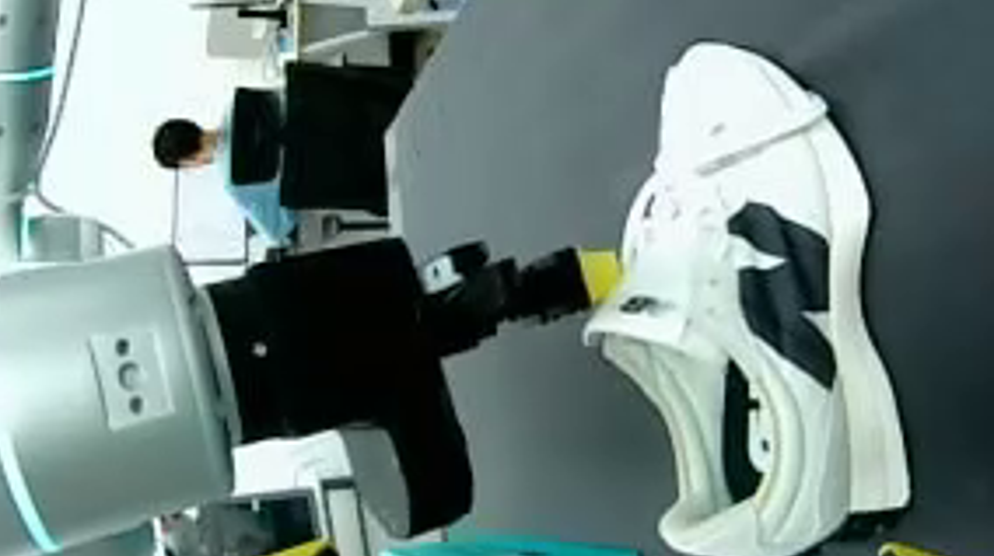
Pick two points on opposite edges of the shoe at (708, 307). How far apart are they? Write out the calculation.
True size ≈ 14.1 cm
Edges: (584, 325), (858, 286)
Apparent size = sqrt((858 - 584)^2 + (325 - 286)^2) = 277 px
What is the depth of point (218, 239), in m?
3.012
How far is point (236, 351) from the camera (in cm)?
22.8
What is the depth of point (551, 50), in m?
0.680
